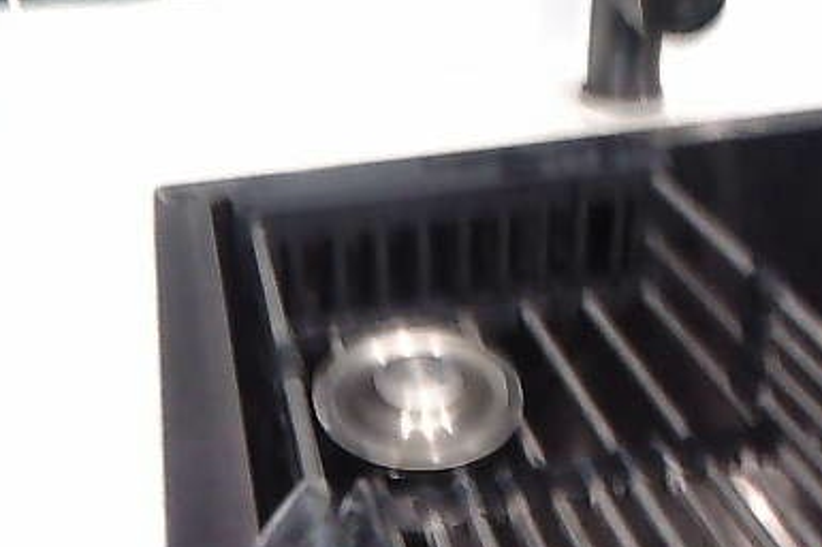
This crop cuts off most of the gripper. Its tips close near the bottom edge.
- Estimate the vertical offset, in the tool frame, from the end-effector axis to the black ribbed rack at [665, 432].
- 23.5 centimetres down
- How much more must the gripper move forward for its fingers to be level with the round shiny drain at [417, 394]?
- roughly 22.8 centimetres
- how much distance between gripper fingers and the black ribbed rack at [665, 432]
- roughly 35.2 centimetres
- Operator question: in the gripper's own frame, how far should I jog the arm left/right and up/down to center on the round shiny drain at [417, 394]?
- 0.3 centimetres to the right / 20.3 centimetres down
